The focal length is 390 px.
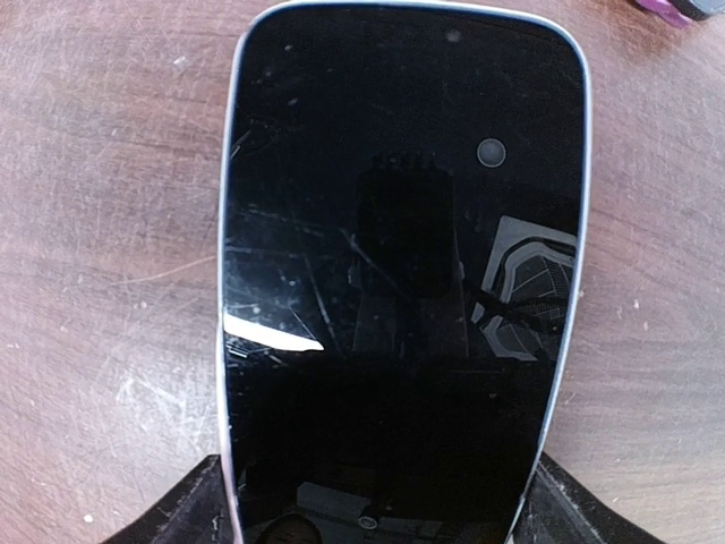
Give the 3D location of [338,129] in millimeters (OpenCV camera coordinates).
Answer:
(-6, -30, 78)

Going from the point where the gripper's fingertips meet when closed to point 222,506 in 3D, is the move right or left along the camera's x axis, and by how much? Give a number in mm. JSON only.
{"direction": "left", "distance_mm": 41}

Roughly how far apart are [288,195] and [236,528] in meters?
0.09

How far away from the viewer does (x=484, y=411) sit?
0.08m

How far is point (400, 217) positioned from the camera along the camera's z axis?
0.261 ft

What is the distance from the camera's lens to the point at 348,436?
84mm

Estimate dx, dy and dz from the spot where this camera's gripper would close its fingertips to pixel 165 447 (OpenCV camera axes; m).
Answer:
(-0.061, -0.002, 0.002)

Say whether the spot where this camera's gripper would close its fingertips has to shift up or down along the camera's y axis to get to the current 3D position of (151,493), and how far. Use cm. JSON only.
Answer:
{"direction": "down", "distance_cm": 1.7}

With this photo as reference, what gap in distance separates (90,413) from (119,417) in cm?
1.3

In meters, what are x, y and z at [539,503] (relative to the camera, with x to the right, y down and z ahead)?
(0.042, 0.058, 0.076)

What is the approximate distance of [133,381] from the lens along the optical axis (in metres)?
0.09

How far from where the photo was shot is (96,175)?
93 mm

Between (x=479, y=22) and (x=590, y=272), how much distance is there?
7.0 centimetres

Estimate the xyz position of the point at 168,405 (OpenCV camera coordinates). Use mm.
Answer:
(-56, 38, 94)

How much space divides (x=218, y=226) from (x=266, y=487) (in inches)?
2.71

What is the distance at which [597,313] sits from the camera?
3.63 inches

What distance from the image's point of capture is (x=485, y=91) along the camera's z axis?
7.6 cm

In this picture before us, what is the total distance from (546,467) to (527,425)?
0.039 ft

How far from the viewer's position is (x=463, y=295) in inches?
3.17

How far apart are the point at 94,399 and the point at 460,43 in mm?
142

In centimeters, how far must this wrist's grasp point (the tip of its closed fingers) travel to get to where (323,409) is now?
2.7

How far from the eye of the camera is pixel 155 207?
0.09 meters
